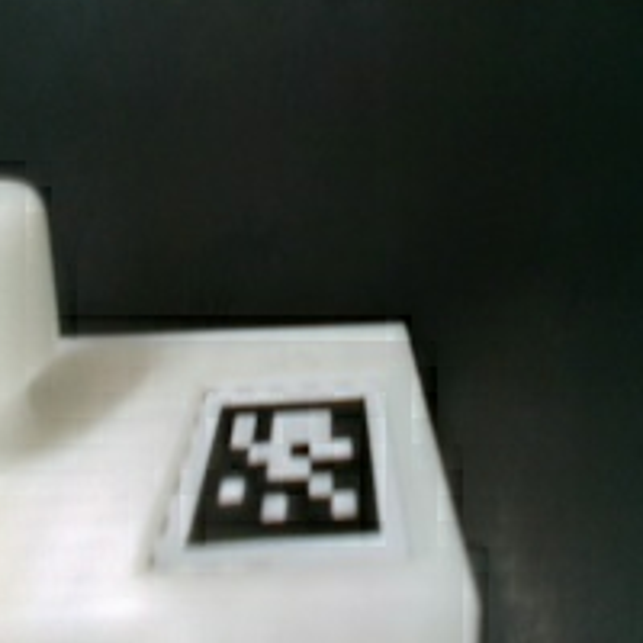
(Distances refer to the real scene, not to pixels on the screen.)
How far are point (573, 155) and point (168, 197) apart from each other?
0.073m

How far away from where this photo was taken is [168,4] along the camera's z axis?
0.088 metres

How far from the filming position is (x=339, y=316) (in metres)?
0.096

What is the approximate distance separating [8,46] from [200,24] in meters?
0.034

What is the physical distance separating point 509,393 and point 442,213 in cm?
2.4

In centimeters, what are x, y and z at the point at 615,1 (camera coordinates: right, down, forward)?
(5.1, -3.1, 8.6)

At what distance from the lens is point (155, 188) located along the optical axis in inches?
3.65

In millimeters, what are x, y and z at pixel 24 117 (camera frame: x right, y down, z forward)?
(-52, -20, 91)

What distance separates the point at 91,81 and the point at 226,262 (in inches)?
1.13

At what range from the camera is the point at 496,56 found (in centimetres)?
8.8

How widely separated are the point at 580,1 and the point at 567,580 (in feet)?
0.208

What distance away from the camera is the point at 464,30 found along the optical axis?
8.7 cm

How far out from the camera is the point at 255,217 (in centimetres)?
9.3

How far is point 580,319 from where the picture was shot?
3.72 inches

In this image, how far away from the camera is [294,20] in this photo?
8.8cm

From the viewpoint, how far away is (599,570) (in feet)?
0.337

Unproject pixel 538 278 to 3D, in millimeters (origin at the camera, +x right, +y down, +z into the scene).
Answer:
(40, -5, 93)

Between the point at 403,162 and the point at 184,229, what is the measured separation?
40 millimetres
